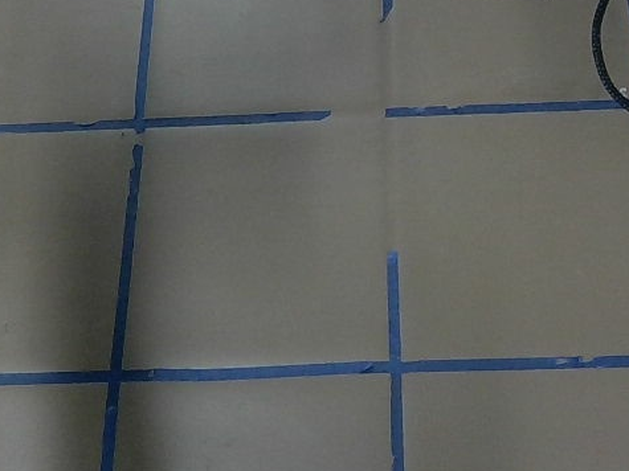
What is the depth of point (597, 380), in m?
0.77
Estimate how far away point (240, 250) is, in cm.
83.5
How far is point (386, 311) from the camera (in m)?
0.81
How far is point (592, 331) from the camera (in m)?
0.79
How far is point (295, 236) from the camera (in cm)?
83.9
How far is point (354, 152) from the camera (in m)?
0.87
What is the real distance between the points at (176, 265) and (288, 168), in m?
0.13
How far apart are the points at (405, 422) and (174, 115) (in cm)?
36.2
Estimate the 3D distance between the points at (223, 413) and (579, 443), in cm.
29.5
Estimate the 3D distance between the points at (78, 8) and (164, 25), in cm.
9.4
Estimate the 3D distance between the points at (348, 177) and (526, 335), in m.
0.21
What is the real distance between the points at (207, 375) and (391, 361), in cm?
15.8
